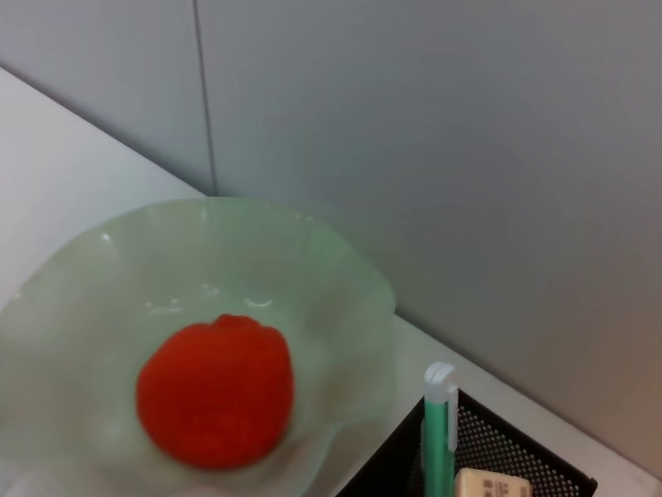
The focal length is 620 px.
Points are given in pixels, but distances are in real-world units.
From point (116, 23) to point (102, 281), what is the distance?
0.202 m

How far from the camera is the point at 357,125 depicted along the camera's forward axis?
0.364m

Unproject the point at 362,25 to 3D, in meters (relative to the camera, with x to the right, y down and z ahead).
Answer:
(0.013, -0.116, 0.324)

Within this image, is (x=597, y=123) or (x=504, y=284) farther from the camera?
(x=504, y=284)

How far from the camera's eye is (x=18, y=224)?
1.533 ft

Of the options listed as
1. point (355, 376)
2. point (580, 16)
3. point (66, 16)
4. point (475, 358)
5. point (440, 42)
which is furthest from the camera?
point (66, 16)

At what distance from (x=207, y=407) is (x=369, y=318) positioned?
0.353ft

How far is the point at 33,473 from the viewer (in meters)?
0.334

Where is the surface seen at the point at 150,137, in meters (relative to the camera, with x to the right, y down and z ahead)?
(-0.156, -0.094, 0.525)

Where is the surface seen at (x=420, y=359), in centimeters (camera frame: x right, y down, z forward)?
(5.3, 7.0, 40.3)

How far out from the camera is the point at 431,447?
24.9 cm

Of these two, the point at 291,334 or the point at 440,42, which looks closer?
the point at 440,42

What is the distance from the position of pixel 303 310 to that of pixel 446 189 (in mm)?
127

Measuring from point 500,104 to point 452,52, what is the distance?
0.033m

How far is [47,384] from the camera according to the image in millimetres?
339

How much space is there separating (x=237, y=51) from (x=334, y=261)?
0.146 m

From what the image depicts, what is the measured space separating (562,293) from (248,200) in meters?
0.204

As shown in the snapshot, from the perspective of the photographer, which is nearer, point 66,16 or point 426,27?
point 426,27

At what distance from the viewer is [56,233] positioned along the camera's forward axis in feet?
1.518

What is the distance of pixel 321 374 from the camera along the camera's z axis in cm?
38.2

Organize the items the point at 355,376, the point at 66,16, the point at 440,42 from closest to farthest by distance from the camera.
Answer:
the point at 440,42
the point at 355,376
the point at 66,16

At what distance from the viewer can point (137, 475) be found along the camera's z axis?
0.334 m

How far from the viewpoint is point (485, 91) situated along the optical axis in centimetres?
29.7
